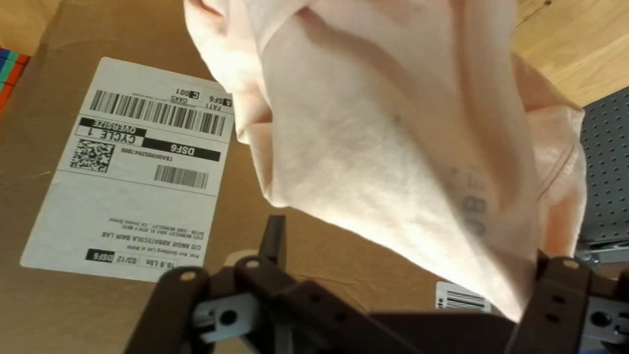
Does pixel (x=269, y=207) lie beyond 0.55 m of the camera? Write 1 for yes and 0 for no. 0
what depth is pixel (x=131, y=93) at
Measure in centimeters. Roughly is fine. Around 26 cm.
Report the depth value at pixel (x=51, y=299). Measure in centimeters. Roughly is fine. Close to 21 cm.
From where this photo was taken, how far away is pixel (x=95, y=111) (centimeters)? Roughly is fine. 25 cm, roughly.
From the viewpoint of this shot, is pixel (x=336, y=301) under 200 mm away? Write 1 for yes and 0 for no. 1
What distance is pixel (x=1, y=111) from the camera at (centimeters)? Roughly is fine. Its depth is about 24 cm.
